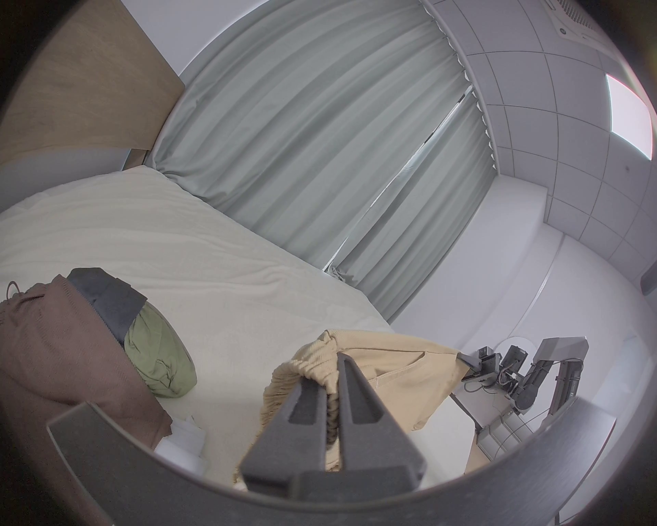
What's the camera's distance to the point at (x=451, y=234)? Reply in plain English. The camera is separated from the point at (x=451, y=234) by 1.90 metres.
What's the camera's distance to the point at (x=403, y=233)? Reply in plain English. The camera is separated from the point at (x=403, y=233) by 1.62 metres.
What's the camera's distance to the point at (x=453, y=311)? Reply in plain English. The camera is separated from the point at (x=453, y=311) by 1.80 metres.
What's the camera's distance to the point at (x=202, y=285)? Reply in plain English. The camera is separated from the point at (x=202, y=285) by 0.40 metres.
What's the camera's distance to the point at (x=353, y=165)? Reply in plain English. The camera is separated from the point at (x=353, y=165) by 1.12 metres.
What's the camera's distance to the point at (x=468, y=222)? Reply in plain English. The camera is separated from the point at (x=468, y=222) by 1.95 metres.
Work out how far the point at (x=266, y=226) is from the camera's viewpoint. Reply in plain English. The camera is separated from the point at (x=266, y=226) by 1.13 metres.
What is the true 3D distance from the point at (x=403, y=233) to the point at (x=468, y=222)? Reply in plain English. In the real scene, the point at (x=403, y=233) and the point at (x=468, y=222) are separated by 1.22 metres, point to point.
